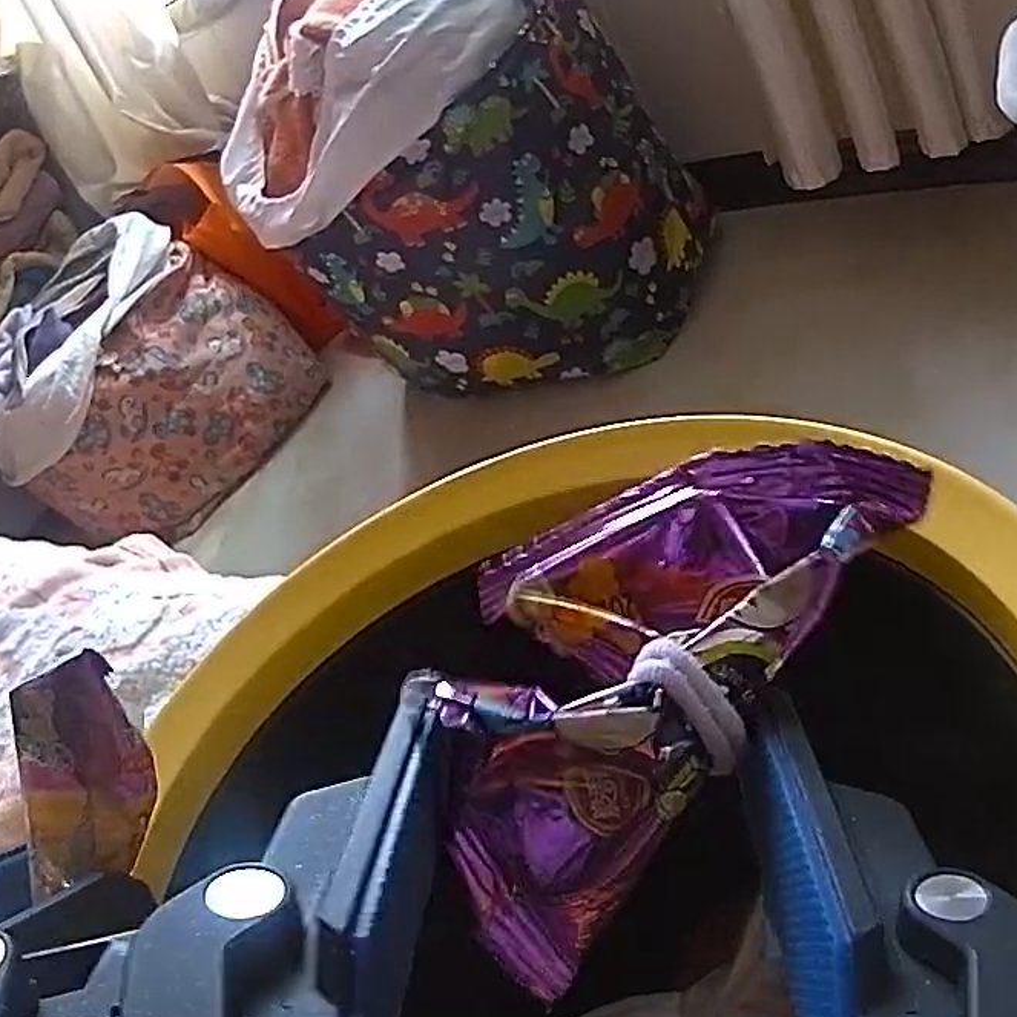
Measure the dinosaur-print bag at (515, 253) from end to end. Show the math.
Real size ≈ 49.9 cm
Endpoints: (411, 382), (639, 102)
Size in the image = √((639 - 411)² + (382 - 102)²) = 361 px
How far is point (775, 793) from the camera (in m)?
0.10
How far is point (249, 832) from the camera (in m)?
0.25
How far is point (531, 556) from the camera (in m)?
0.13
